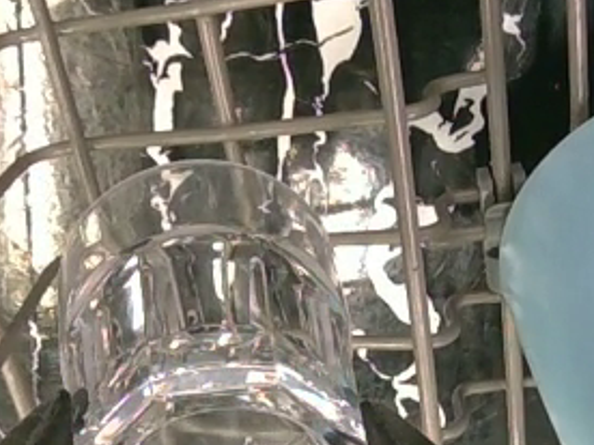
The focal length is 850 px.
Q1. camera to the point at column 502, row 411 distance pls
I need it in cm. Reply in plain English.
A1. Maybe 27.8 cm.

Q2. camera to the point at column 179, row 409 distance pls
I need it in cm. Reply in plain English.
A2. Maybe 13.0 cm.

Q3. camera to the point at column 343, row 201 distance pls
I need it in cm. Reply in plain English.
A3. Maybe 25.3 cm.

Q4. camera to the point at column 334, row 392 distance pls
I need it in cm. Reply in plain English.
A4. Maybe 13.6 cm.

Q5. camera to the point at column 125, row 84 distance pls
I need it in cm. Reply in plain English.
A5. Maybe 24.3 cm.

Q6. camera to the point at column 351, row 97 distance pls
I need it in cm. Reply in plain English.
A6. Maybe 24.2 cm.

